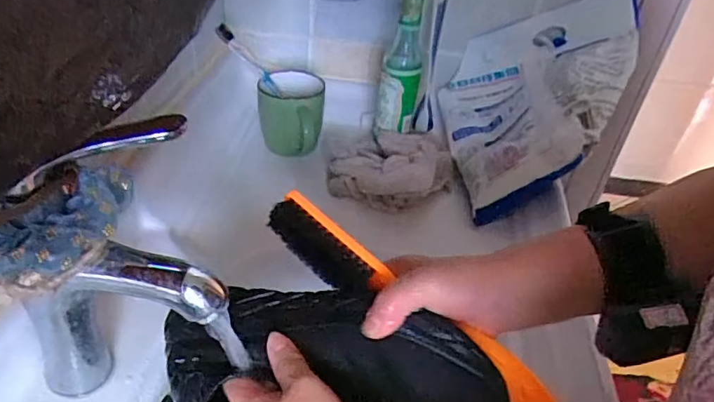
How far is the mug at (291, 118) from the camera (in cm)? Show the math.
Endpoints: (291, 69), (291, 157)
Real size: about 11.7 cm
Size in the image = 157 - 69 = 88 px
Focal length: about 540 px
Depth = focal length * real size / size in the image = 540 * 11.7 / 88 = 71.8 cm
